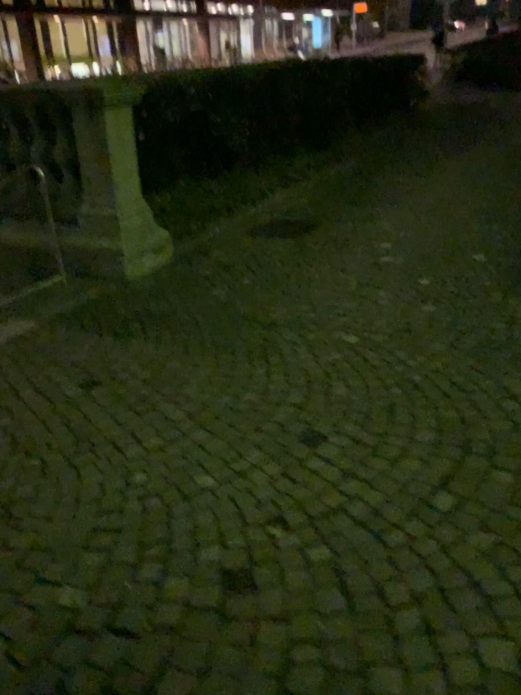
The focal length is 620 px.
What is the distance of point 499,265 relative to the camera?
4603 mm

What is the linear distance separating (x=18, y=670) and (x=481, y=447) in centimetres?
192

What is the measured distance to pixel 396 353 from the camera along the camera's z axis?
3534mm

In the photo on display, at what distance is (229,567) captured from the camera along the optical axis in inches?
81.9

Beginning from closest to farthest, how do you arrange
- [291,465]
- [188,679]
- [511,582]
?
1. [188,679]
2. [511,582]
3. [291,465]

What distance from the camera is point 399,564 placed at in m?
2.05

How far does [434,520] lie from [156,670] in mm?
1069

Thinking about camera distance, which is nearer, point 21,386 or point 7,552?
point 7,552

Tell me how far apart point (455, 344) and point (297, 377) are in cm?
99

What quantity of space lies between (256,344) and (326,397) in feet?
2.51

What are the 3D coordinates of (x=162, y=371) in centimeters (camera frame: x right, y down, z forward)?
(-55, 13, 350)

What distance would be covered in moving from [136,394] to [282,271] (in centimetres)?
179

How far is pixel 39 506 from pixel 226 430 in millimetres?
863

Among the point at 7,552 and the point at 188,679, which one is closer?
the point at 188,679

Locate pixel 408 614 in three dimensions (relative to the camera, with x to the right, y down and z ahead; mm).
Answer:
(440, 794, 1857)

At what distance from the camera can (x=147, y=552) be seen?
7.11ft

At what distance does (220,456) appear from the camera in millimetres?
2654

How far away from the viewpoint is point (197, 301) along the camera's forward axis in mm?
4440

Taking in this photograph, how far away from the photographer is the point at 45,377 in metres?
3.51

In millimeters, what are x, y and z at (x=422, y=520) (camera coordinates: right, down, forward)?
(584, 623, 2238)

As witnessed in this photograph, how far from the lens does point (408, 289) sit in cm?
429

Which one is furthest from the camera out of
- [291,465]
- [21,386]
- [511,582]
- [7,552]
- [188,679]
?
[21,386]
